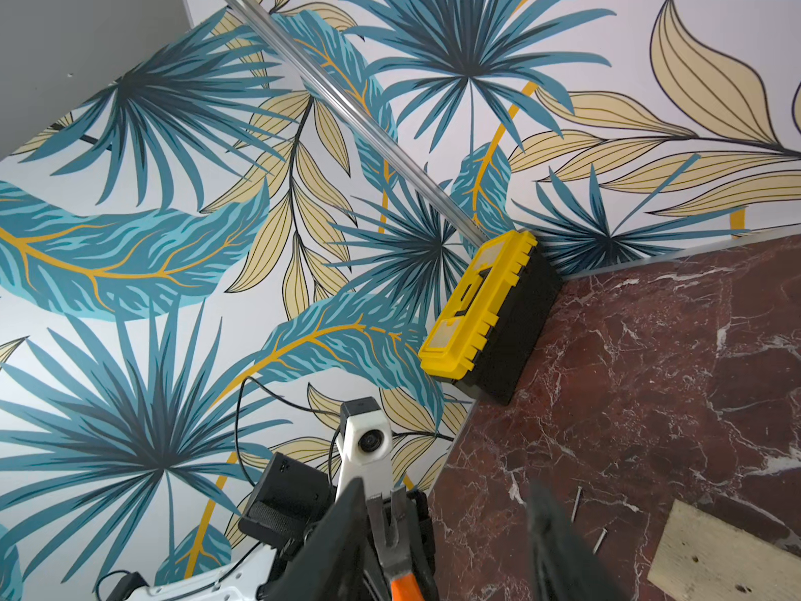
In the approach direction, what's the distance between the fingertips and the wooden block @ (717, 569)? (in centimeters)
11.4

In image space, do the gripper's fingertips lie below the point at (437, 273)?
yes

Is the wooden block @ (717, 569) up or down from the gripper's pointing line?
down

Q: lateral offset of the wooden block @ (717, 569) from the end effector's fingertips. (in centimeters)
24.4 to the right

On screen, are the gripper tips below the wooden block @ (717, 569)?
no

